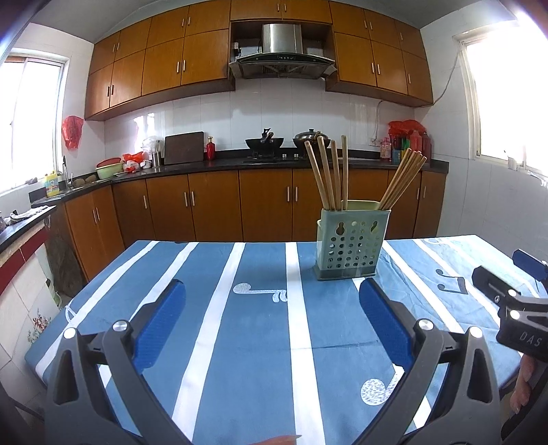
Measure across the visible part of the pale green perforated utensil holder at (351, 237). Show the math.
Real size ~ 15.6 cm
Edges: (349, 278), (354, 200)
Apparent size = sqrt((354 - 349)**2 + (278 - 200)**2) = 78 px
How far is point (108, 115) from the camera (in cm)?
154.5
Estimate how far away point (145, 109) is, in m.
1.714
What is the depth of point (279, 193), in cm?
152.3
